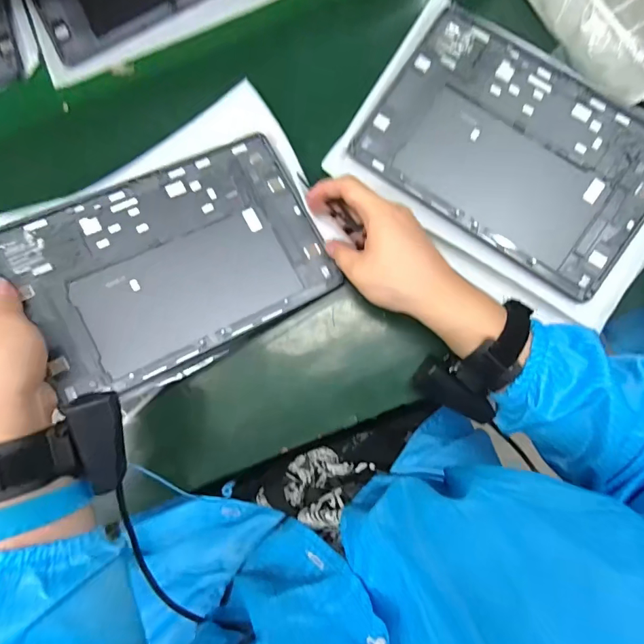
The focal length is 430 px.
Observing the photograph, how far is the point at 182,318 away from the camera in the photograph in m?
0.376

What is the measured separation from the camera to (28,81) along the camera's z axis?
17.98 inches

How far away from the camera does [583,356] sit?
1.008 ft

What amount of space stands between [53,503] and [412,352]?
298 millimetres

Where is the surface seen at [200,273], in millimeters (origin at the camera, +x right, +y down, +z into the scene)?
(-108, -42, 387)

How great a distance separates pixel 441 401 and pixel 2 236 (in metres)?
0.395

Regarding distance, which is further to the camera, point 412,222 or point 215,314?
point 215,314

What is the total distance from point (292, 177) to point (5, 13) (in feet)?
1.177

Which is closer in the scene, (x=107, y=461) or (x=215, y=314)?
(x=107, y=461)

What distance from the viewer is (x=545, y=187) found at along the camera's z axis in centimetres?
38.6

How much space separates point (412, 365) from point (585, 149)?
250mm

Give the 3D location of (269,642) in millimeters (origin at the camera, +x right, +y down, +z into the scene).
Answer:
(-28, 172, 225)

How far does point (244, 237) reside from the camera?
1.313 feet

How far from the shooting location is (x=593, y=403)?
0.292 meters

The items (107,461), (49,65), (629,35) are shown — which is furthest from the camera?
(49,65)

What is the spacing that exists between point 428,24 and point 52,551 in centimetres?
51.6

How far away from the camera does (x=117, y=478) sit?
321 mm

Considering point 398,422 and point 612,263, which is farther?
point 398,422

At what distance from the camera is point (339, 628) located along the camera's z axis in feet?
0.730

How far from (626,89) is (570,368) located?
26.6 centimetres

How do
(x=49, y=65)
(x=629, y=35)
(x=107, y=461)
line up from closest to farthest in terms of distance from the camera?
(x=107, y=461)
(x=629, y=35)
(x=49, y=65)

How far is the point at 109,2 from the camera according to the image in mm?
463

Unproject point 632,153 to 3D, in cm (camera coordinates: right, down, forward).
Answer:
(27.8, -14.9, 38.0)
